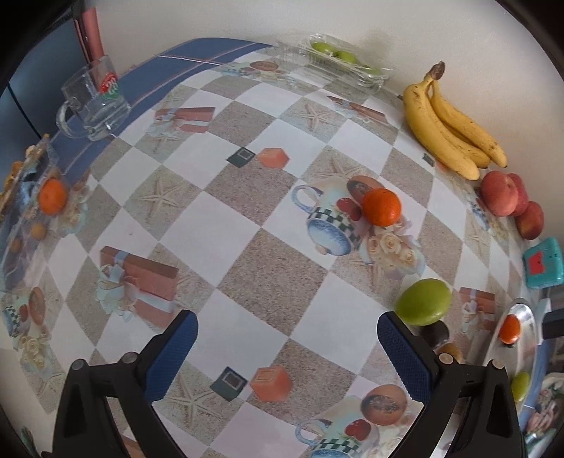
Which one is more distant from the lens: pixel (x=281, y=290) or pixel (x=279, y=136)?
Pixel (x=279, y=136) is further.
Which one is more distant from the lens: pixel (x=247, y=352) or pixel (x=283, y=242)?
Pixel (x=283, y=242) is further.
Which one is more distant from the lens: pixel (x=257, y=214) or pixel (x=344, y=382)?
Pixel (x=257, y=214) is further.
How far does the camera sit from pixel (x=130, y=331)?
It's 13.7 cm away.
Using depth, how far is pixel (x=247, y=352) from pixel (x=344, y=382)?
It comes to 8.1 cm.
